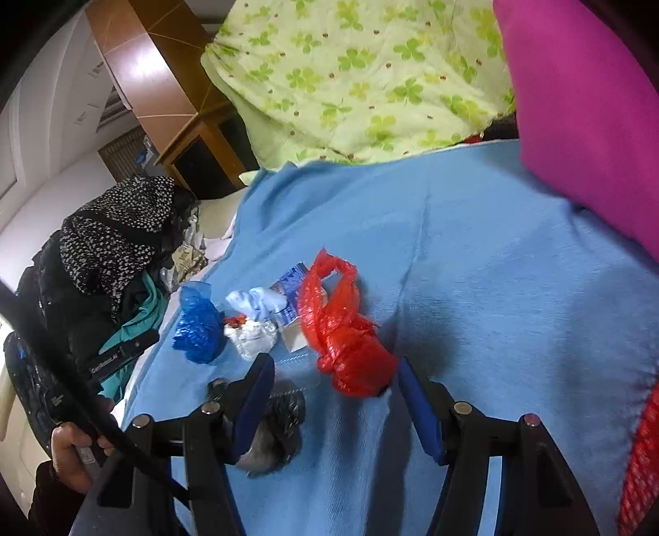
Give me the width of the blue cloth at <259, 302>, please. around 34 mm
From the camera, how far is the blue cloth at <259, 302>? around 244 mm
